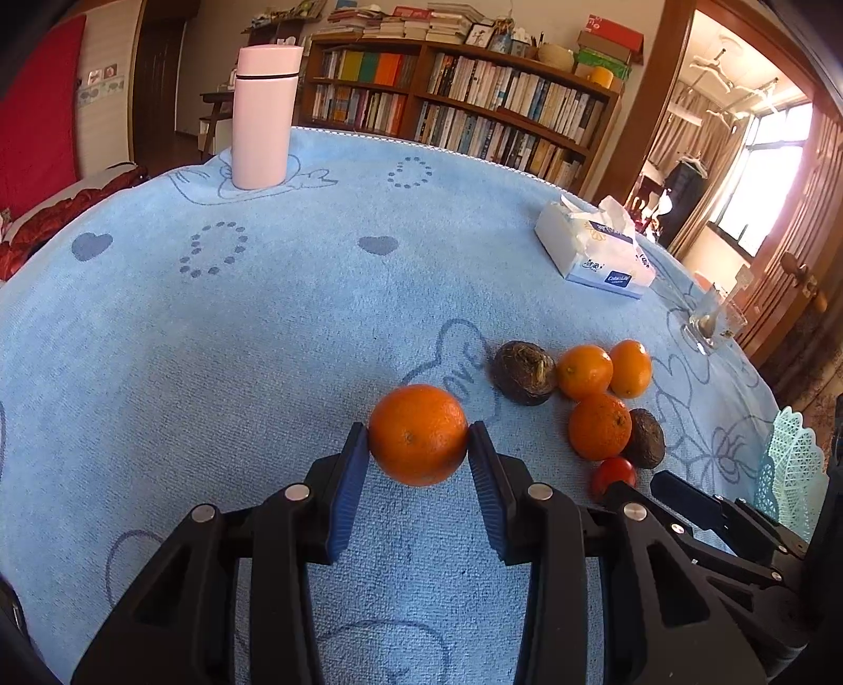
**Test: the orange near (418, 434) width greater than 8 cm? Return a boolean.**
false

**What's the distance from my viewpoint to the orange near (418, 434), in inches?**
roughly 4.3 in

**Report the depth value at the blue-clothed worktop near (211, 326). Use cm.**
roughly 15.4 cm

